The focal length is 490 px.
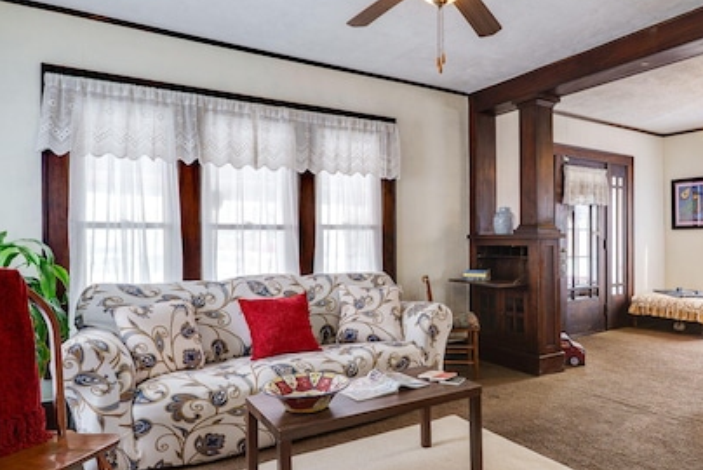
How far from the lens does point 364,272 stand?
14.2 ft

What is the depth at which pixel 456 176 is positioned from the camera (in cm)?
496

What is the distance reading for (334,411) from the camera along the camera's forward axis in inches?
83.4

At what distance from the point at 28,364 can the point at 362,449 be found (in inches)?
63.9

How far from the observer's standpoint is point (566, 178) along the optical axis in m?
5.60

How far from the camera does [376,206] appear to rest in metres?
4.50

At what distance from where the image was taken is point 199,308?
136 inches

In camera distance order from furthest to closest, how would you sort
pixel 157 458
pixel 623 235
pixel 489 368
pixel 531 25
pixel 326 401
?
pixel 623 235 > pixel 489 368 > pixel 531 25 > pixel 157 458 > pixel 326 401

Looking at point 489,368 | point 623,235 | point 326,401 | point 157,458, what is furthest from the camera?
point 623,235

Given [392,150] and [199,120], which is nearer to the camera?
[199,120]

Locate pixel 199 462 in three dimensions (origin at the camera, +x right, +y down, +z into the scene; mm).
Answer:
(-778, 1195, 2723)

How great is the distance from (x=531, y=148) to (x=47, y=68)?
3652mm

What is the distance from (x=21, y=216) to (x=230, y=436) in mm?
1939

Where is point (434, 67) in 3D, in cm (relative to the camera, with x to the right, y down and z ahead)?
(74, -146, 423)

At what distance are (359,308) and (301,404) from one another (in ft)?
5.71

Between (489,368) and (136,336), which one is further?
(489,368)

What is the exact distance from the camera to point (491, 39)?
140 inches

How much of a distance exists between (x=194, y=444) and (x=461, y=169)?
349 centimetres

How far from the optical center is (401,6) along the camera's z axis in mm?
3110

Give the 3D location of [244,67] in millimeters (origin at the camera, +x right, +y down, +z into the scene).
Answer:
(-807, -1316, 4001)

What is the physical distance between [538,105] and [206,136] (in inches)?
111

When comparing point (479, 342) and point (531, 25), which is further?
point (479, 342)

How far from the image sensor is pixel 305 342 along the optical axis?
334 centimetres
